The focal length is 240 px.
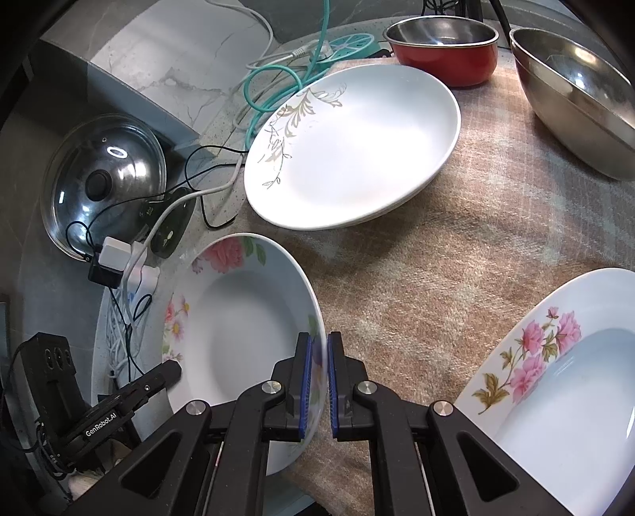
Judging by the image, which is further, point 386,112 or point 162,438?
point 386,112

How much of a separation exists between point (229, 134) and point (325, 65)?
0.211 meters

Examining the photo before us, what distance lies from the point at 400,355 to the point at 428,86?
0.194 metres

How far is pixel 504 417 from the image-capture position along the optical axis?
2.97 inches

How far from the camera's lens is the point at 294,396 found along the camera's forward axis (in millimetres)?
75

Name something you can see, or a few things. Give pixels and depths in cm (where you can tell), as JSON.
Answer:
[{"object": "glass pot lid", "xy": [103, 175]}, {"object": "large steel bowl", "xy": [576, 95]}, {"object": "brown checked cloth", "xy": [457, 254], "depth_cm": 12.6}]

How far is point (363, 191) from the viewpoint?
164 mm

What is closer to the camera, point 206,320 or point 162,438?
point 162,438

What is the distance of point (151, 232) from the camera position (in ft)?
0.838

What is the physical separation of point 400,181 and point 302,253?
0.286 ft

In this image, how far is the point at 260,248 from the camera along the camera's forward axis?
16.1 centimetres

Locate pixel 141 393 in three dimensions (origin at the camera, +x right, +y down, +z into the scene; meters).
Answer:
(-0.145, 0.096, 0.144)

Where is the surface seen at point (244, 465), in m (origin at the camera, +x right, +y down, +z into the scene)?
(-0.018, 0.045, 0.043)

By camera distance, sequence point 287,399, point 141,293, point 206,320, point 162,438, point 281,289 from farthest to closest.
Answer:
point 141,293 → point 206,320 → point 281,289 → point 287,399 → point 162,438

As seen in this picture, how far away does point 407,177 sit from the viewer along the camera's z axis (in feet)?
0.484

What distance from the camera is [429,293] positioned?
130 mm

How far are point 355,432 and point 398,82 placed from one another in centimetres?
23.9

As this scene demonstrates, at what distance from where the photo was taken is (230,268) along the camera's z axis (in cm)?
18.6
